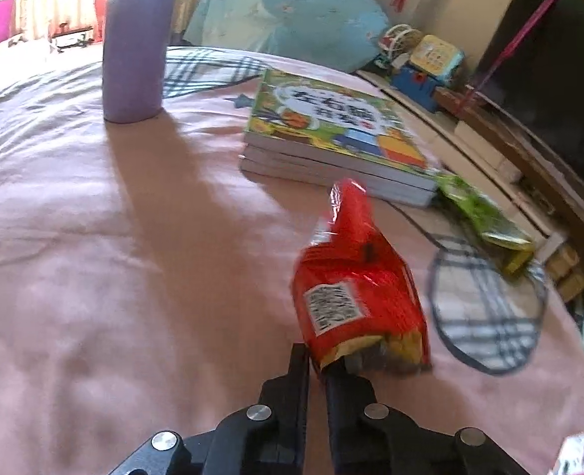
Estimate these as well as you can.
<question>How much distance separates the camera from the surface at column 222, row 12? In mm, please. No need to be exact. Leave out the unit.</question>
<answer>1367</answer>
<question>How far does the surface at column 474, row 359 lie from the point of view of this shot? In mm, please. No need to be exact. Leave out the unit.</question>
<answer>160</answer>
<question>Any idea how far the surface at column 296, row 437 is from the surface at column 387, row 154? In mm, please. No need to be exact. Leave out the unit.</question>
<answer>230</answer>
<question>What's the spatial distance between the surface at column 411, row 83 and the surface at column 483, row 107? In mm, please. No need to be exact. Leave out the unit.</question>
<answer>327</answer>
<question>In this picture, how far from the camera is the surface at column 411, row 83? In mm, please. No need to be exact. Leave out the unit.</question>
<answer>1190</answer>
